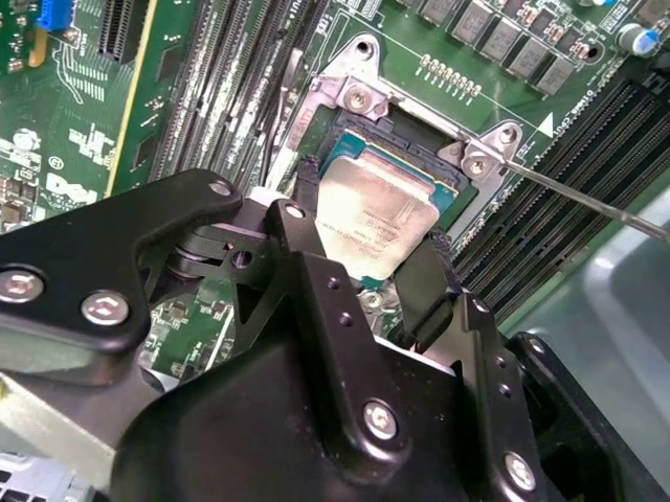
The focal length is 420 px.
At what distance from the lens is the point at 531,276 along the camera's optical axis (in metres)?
0.171

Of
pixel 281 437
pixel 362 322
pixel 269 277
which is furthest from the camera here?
pixel 269 277

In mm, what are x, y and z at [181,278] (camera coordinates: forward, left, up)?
(99, 36, -7)

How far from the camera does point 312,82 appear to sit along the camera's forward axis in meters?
0.132

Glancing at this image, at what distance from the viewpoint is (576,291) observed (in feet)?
0.552

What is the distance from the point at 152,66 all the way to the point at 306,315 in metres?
0.080

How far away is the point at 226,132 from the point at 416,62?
0.066 meters

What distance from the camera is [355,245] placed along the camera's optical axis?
153 millimetres

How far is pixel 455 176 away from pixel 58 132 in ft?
0.467

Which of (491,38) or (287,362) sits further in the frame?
(491,38)

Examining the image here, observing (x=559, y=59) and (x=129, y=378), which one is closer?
(x=129, y=378)

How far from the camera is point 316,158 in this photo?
0.144 metres

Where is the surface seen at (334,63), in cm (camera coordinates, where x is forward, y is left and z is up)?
(12.8, 0.0, 5.7)

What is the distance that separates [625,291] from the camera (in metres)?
0.151

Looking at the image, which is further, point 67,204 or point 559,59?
point 67,204

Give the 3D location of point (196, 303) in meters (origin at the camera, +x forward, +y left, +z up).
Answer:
(0.192, 0.063, -0.025)

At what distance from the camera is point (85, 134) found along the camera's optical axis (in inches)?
5.79

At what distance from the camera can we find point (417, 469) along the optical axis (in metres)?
0.065

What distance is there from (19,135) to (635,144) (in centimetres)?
21.4

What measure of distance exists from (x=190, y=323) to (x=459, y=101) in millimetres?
153

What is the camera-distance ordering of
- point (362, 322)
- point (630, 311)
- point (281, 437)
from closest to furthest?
point (281, 437), point (362, 322), point (630, 311)

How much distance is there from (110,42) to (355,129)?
7.8 cm

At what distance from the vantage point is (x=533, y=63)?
0.397 ft
